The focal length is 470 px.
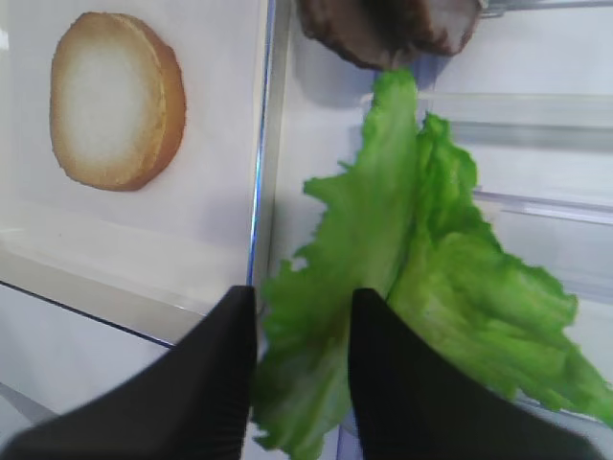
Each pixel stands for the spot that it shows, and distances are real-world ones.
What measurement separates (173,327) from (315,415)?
0.14m

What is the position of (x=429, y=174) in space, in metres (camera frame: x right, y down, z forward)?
(0.031, -0.010, 0.119)

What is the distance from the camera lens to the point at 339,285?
0.388ft

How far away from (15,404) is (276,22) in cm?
34.1

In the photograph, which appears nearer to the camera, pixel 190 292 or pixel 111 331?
pixel 190 292

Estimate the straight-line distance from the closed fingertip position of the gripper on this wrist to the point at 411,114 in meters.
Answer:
0.06

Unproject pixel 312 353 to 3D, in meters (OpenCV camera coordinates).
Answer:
(0.001, 0.034, 0.117)

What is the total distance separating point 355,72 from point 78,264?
215 millimetres

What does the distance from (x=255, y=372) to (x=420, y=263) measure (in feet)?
0.17

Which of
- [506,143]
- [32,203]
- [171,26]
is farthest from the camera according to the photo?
[32,203]

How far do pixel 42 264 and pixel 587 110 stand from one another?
324 millimetres

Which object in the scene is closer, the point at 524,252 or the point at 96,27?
the point at 524,252

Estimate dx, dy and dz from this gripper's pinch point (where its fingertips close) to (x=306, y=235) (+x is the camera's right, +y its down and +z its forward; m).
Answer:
(-0.001, -0.016, 0.098)

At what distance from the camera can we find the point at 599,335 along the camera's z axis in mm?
167

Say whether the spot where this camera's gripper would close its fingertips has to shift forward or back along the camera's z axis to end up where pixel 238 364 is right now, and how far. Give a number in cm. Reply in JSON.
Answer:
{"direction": "back", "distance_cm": 2.6}

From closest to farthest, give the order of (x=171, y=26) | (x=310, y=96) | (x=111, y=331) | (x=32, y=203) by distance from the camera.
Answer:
(x=310, y=96) < (x=171, y=26) < (x=111, y=331) < (x=32, y=203)

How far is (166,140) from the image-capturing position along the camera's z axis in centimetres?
23.8

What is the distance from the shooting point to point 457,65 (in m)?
0.18

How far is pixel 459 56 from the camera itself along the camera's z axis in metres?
0.18

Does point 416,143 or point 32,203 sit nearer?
point 416,143

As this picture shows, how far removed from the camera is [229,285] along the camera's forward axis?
0.24 metres

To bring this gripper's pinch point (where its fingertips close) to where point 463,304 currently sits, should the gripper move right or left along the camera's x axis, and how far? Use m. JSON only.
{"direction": "right", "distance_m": 0.037}

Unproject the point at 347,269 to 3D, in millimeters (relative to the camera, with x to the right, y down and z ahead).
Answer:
(10, 14, 119)

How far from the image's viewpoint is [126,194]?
0.27 metres

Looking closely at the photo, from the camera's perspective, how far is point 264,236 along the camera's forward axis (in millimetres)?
230

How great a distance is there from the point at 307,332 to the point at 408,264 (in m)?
0.04

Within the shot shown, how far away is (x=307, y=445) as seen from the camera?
121 millimetres
